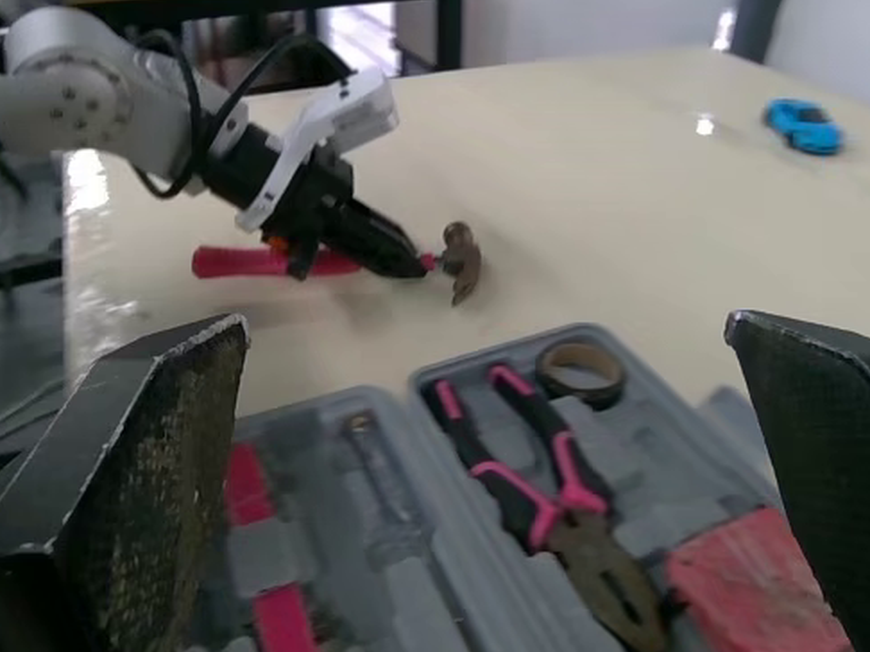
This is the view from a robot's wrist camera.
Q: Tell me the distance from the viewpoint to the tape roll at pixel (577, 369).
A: The camera is 0.363 meters from the tape roll at pixel (577, 369).
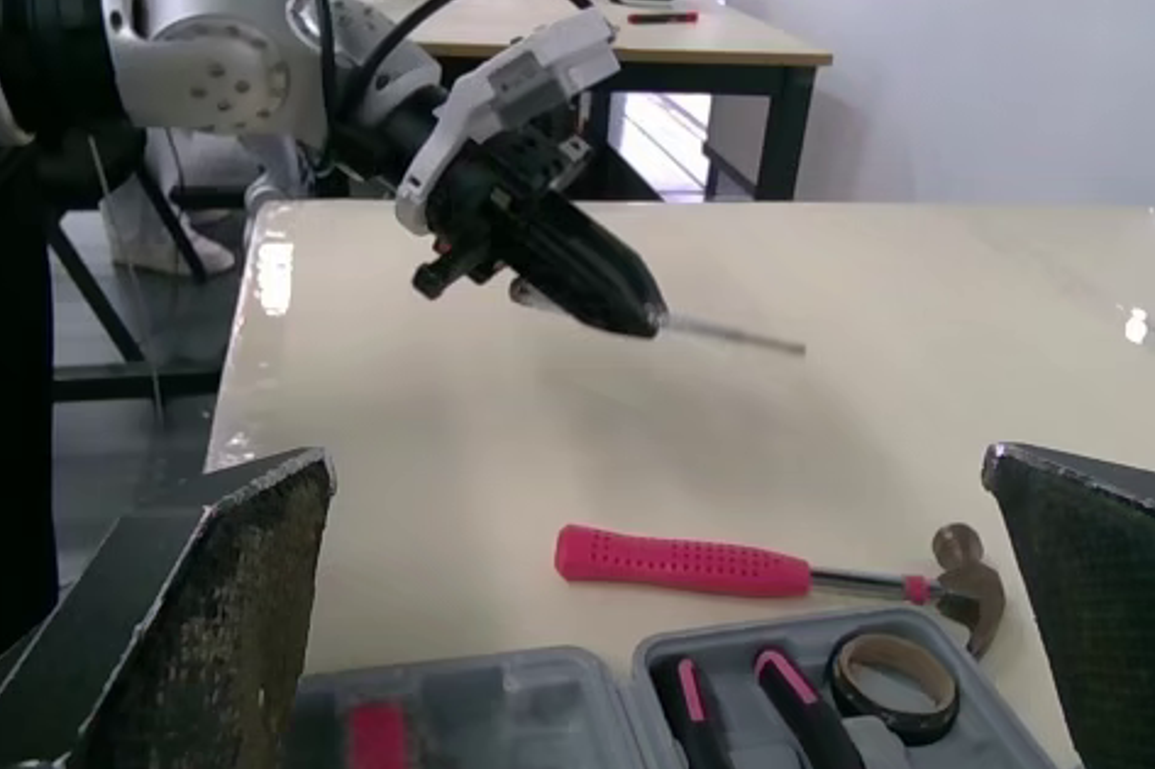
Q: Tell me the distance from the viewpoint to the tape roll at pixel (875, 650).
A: The camera is 0.331 meters from the tape roll at pixel (875, 650).
